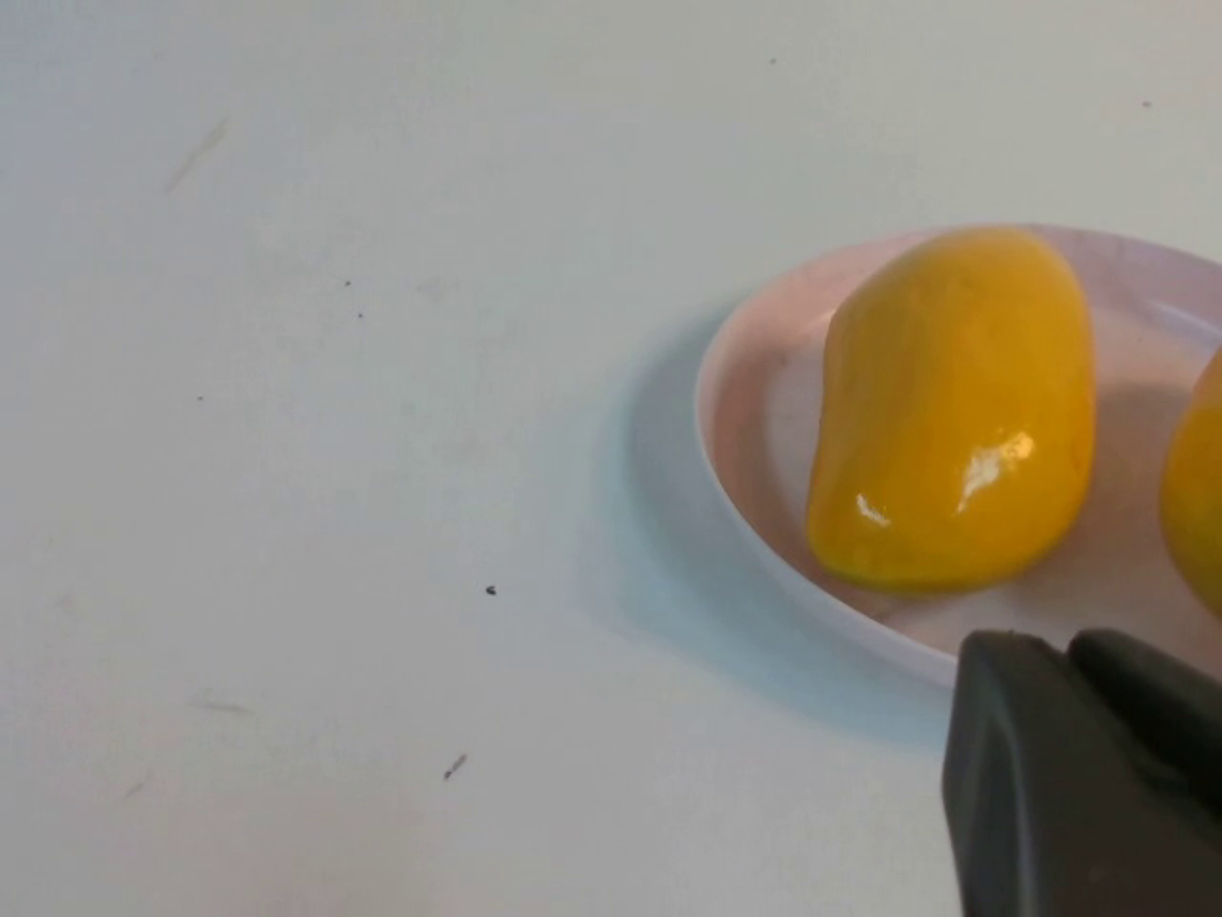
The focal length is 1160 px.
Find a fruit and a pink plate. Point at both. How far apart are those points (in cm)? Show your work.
Fruit: pixel (957, 421), depth ≈ 24.7 cm
Pink plate: pixel (1156, 297), depth ≈ 35.3 cm
Difference across the image ≈ 10.2 cm
Depth difference = 35.3 - 24.7 = 10.6 cm
Total distance = √(difference across the image² + depth difference²) = √(10.2² + 10.6²) = 14.7 cm
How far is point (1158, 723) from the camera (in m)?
0.090
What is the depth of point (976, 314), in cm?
26.4
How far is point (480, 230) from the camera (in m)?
0.409
